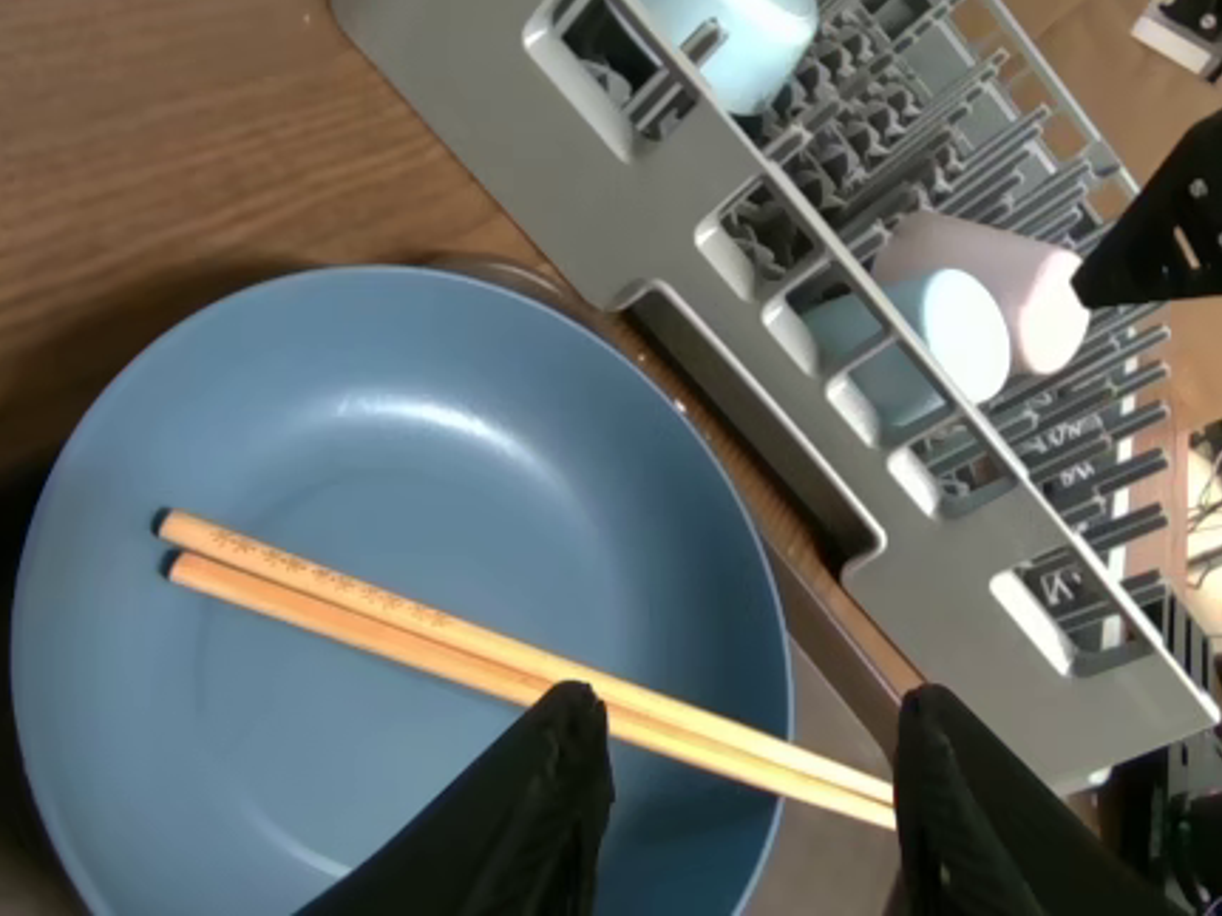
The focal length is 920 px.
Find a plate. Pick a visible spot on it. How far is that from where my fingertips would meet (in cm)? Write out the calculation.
Where the fingertips would meet: pixel (737, 732), depth ≈ 9.5 cm
Plate: pixel (378, 415), depth ≈ 27.7 cm
Forward = object depth − fingertip depth = 27.7 − 9.5 = 18.2 cm
Right of the fingertips ≈ -11.0 cm
Down from the fingertips ≈ -3.1 cm
Total distance = √(forward² + right² + down²) = √(18.2² + (-11.0)² + (-3.1)²) = 21.5 cm
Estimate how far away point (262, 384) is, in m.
0.241
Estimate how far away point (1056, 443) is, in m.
0.486
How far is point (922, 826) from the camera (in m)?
0.081
